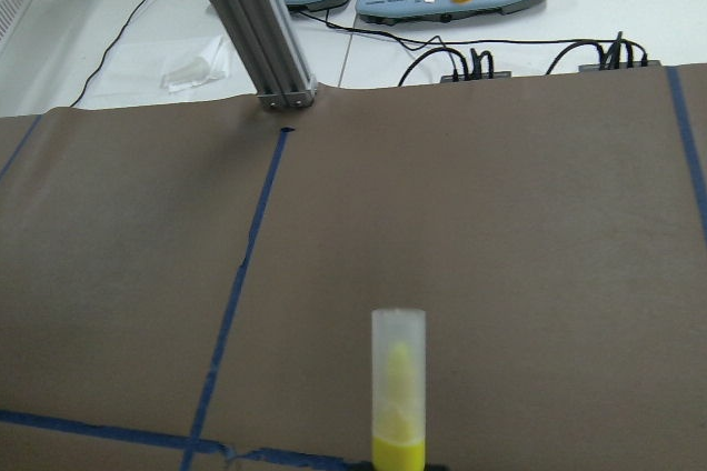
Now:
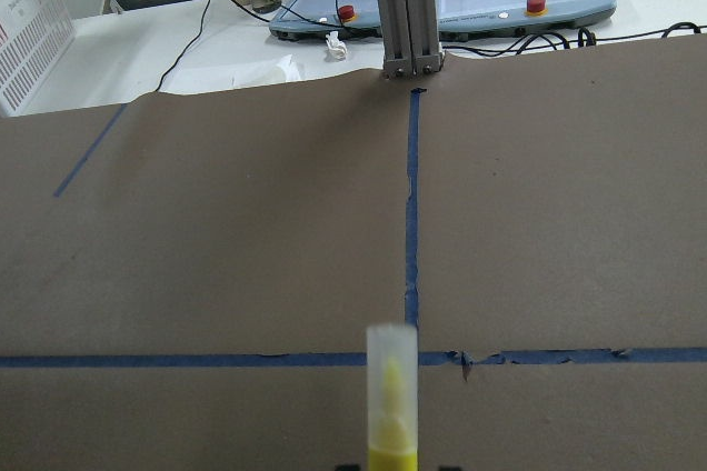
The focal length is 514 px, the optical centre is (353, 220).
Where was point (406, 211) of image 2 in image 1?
[234, 282]
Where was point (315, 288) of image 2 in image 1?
[140, 360]
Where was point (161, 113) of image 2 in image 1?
[67, 133]
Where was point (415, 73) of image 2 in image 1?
[288, 107]
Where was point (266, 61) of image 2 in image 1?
[199, 40]
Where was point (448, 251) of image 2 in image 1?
[253, 334]
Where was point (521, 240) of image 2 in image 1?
[315, 329]
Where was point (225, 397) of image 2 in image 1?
[51, 460]
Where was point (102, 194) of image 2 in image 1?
[3, 229]
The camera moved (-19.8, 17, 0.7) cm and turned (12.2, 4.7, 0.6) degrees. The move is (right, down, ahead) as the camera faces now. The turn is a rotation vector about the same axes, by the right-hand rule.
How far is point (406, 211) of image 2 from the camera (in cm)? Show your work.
Same point in image 1: (234, 282)
Lens distortion: small
Corrected for the turn = (234, 282) rotated by (-12.2, -4.7, -0.6) degrees = (182, 402)
Parallax in x = 182 - 406 = -224 px
Pixels from centre = 182 - 353 = -171 px
Depth = (focal length · move right - pixels from centre · move ahead) / parallax = (514 · (-19.8) - (-171) · 0.7) / (-224) = (-10177.2 - (-119.7)) / (-224) = -10057.5 / (-224) = 44.9 cm
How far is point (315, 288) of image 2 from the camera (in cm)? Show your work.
Same point in image 1: (140, 360)
Lens distortion: small
Corrected for the turn = (140, 360) rotated by (-12.2, -4.7, -0.6) degrees = (69, 499)
Parallax in x = 69 - 315 = -246 px
Pixels from centre = 69 - 353 = -284 px
Depth = (focal length · move right - pixels from centre · move ahead) / parallax = (514 · (-19.8) - (-284) · 0.7) / (-246) = (-10177.2 - (-198.8)) / (-246) = -9978.4 / (-246) = 40.6 cm
